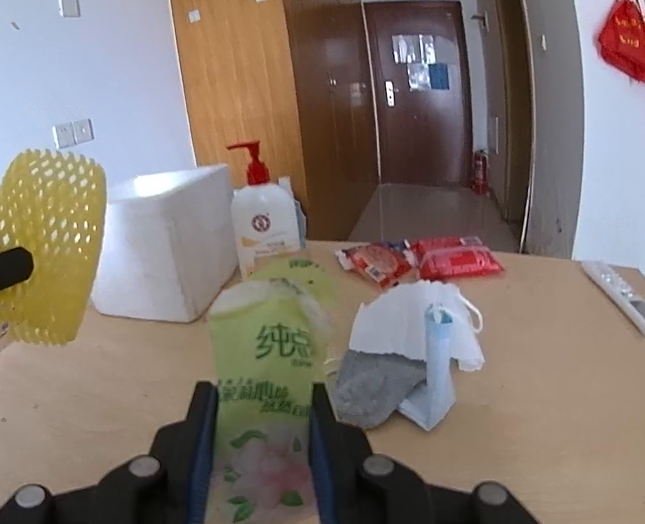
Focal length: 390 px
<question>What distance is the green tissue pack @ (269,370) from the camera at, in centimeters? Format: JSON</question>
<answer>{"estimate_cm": 9.5}</answer>
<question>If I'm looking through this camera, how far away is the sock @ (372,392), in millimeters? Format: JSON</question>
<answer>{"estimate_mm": 293}</answer>
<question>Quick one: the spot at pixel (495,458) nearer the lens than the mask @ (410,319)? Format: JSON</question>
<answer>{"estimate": true}</answer>
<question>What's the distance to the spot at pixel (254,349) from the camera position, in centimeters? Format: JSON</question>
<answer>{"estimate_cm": 9.7}</answer>
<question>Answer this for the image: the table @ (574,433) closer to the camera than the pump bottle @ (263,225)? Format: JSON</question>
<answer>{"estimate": true}</answer>
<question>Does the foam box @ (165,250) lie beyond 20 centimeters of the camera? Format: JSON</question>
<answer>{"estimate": true}</answer>
